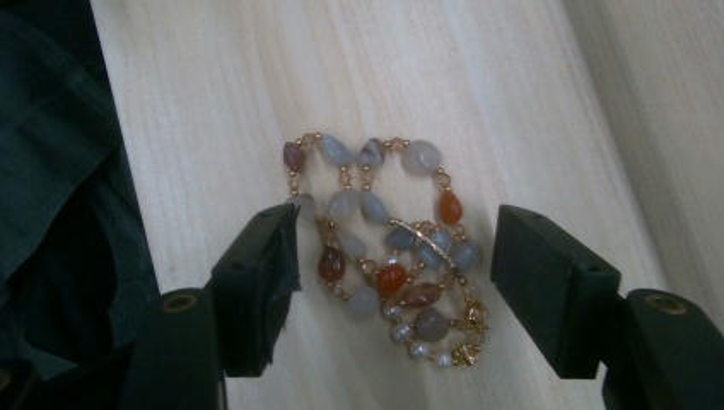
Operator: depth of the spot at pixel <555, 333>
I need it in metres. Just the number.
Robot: 0.070
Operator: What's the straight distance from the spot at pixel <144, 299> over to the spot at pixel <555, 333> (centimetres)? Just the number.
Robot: 21.9
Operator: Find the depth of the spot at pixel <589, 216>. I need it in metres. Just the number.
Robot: 0.111
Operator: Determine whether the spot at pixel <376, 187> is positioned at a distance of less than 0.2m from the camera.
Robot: Yes
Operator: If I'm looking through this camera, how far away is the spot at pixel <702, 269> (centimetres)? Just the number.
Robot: 10.9
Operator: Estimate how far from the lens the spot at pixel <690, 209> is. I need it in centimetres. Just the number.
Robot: 11.0
